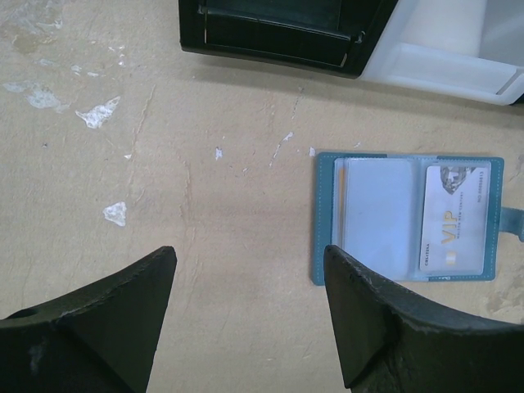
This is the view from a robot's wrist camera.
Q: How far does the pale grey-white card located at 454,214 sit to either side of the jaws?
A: 16.2 centimeters right
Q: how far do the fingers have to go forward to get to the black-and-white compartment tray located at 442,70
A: Around 12.5 centimeters
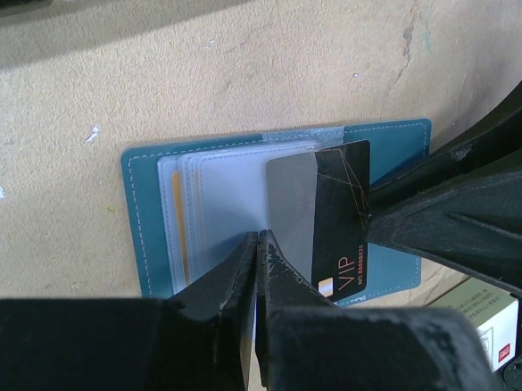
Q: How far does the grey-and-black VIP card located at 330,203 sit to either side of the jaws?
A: 3.4 centimeters right
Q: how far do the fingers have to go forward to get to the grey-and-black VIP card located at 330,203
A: Around 2.1 centimeters
